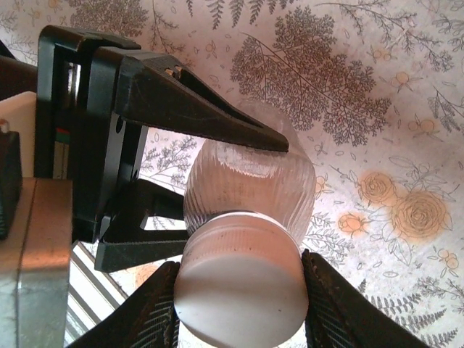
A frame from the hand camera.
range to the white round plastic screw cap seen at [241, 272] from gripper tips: 0.02 metres
